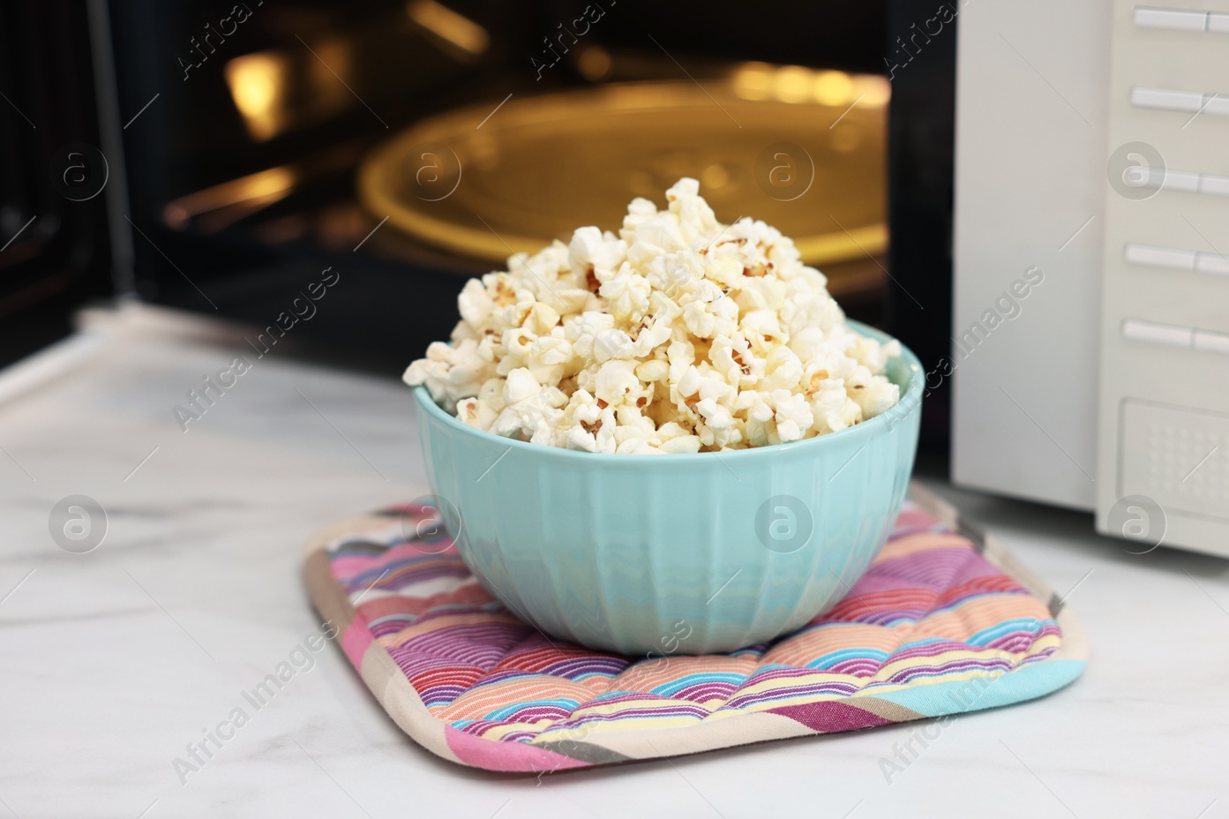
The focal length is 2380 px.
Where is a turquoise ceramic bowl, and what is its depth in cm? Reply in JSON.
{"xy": [675, 527], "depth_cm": 71.2}
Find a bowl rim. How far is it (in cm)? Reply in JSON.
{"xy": [755, 451], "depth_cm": 70.6}
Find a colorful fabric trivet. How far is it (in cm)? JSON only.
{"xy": [689, 705], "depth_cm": 71.9}
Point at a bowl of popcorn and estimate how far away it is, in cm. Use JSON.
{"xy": [666, 432], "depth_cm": 71.6}
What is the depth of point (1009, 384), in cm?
83.0
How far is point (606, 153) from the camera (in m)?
0.98
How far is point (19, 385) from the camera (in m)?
0.99
